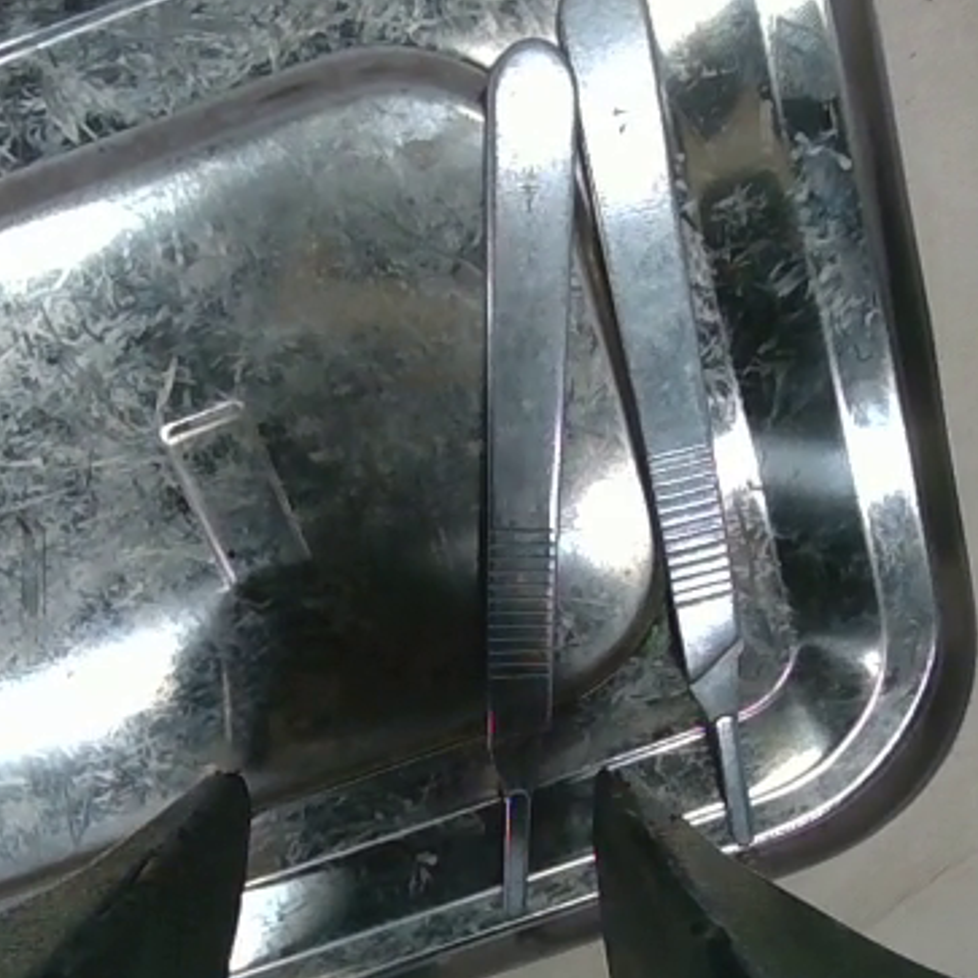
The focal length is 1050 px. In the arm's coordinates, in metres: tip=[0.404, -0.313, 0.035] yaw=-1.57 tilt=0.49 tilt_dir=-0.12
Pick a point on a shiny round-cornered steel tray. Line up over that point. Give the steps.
Shiny round-cornered steel tray: at (4, 445)
Where the gripper would land: (420, 737)
Error right in the picture ≈ -0.056 m
Error up in the picture ≈ 0.046 m
Picture right, in the arm's axes = (cos(yaw), sin(yaw)) = (cos(-1.57), sin(-1.57)) = (0.001, -1.000)
Picture up, in the arm's axes = (-sin(yaw), cos(yaw)) = (1.000, 0.001)
Move = error right · picture right + error up · picture up = -0.056 · (0.001, -1.000) + 0.046 · (1.000, 0.001) = (0.046, 0.056) m
Target = tip + move = (0.404, -0.313) + (0.046, 0.056) = (0.450, -0.257) m
Length of the move = √(0.046² + 0.056²) = 0.072 m
Lined up to begin with (within 0.02 m)? 0.072 ≥ 0.02, so no
